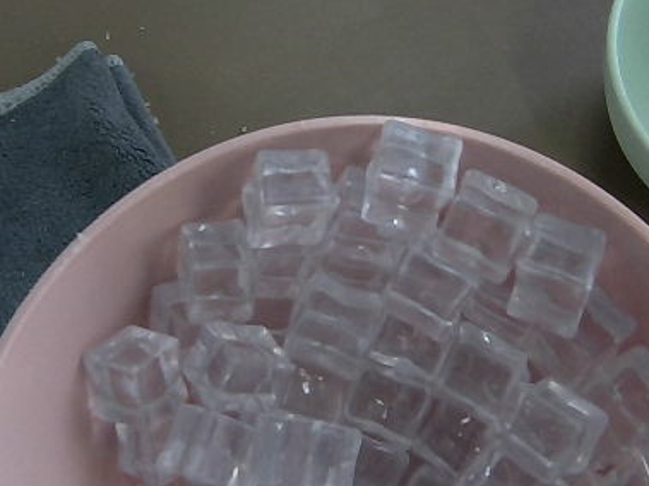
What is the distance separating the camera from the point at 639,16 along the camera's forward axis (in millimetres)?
282

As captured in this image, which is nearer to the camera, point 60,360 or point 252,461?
point 60,360

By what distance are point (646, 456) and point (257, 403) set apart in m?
0.114

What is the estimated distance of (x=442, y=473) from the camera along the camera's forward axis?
24.1cm

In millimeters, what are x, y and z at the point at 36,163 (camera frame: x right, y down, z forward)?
(-116, -32, 320)

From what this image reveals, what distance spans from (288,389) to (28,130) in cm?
16.3

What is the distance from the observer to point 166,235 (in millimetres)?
226

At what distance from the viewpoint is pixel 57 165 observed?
0.319 meters

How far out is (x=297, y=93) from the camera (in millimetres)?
333

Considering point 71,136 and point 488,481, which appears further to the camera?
point 71,136

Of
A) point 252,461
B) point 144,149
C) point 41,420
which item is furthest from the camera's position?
point 144,149

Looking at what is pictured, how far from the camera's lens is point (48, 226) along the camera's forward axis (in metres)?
0.311

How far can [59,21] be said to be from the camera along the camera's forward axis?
35.2 centimetres

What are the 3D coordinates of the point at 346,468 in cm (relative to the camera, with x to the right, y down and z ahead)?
(0.7, 6.8, 24.2)

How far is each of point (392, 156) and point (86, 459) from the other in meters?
0.127

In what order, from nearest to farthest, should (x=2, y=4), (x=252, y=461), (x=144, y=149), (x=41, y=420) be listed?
(x=41, y=420) → (x=252, y=461) → (x=144, y=149) → (x=2, y=4)

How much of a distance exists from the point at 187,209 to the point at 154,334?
0.140 ft

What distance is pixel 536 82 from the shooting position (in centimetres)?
32.7

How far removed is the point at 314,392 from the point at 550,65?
0.175m

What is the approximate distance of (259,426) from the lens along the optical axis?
0.247 meters

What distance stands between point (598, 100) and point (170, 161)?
17.7cm

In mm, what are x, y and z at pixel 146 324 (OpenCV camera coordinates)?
(-55, 25, 246)

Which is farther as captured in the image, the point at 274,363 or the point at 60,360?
the point at 274,363
